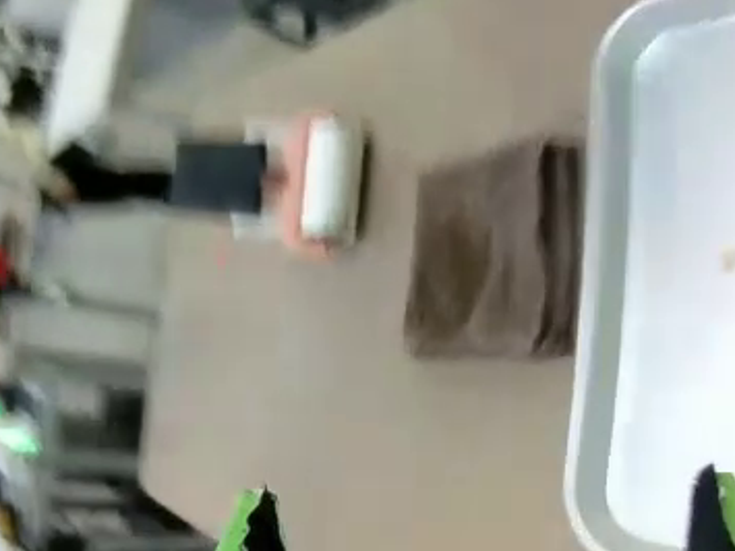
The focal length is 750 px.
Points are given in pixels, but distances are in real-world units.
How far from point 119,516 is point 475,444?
2.269m

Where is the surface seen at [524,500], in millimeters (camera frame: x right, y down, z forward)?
(107, 151, 487)

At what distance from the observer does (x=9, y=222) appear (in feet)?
7.082

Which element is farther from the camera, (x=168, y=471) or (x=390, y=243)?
(x=168, y=471)

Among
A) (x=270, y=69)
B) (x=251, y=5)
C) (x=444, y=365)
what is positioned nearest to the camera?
(x=444, y=365)

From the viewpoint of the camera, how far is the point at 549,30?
0.541 metres

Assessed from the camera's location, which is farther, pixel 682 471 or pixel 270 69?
pixel 270 69

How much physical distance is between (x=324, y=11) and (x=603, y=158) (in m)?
1.890

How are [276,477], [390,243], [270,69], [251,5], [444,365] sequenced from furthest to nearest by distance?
[251,5] → [270,69] → [276,477] → [390,243] → [444,365]

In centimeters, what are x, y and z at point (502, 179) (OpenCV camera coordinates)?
(9.7, -6.9, 53.7)

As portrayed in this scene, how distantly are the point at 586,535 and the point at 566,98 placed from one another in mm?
298

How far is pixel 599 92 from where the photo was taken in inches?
18.32

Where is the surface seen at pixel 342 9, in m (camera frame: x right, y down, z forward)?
(-0.071, -0.811, 2.210)

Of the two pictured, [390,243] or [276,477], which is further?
[276,477]

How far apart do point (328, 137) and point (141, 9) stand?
4.447 ft

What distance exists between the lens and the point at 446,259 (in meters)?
0.579

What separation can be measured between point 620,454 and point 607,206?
0.502 ft

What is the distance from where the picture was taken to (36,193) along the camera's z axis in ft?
6.967

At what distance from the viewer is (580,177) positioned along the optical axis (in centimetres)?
49.9

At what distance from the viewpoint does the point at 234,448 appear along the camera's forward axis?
32.34 inches

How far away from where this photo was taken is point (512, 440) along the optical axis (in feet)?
1.660

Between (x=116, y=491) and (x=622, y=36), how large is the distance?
252.6 centimetres

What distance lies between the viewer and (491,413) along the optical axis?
52.6 centimetres
